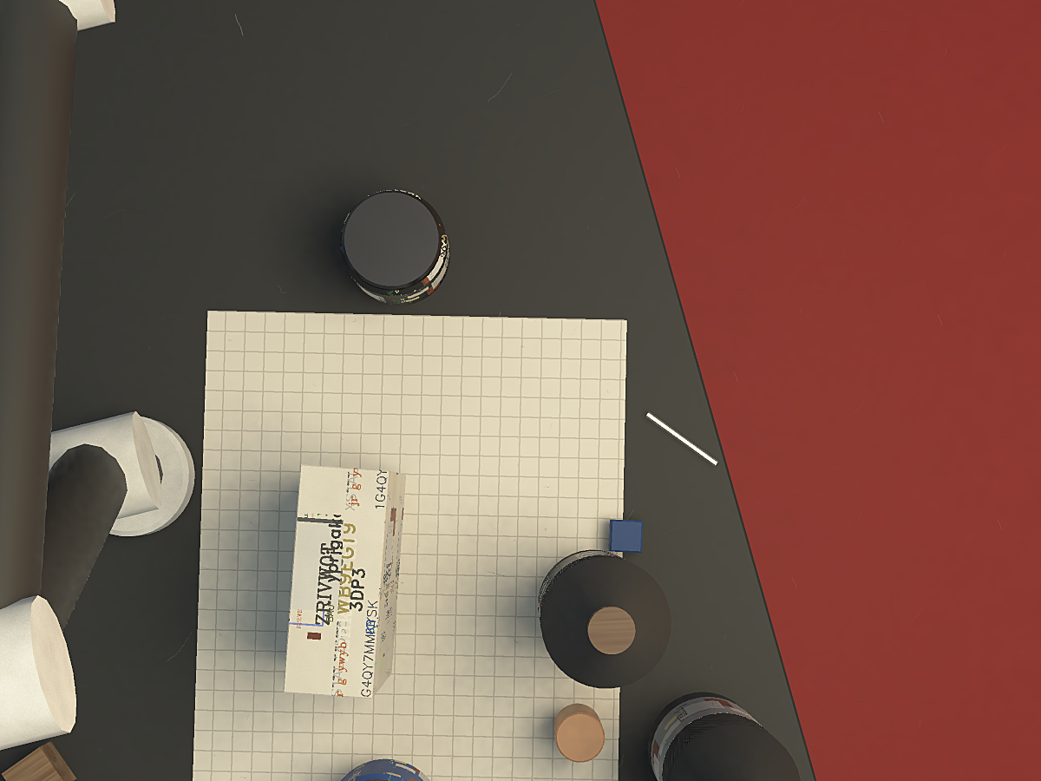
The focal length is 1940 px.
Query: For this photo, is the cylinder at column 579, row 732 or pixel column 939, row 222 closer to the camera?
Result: cylinder at column 579, row 732
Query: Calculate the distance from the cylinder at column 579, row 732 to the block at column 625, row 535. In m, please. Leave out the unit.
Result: 0.16
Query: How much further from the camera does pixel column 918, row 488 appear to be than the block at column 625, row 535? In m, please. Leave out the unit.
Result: 0.97
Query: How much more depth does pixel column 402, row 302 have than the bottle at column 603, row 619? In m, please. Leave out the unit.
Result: 0.29
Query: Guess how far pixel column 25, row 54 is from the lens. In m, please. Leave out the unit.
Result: 1.12
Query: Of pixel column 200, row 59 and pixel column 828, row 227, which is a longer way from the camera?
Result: pixel column 828, row 227
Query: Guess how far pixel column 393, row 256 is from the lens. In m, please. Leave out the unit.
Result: 1.46
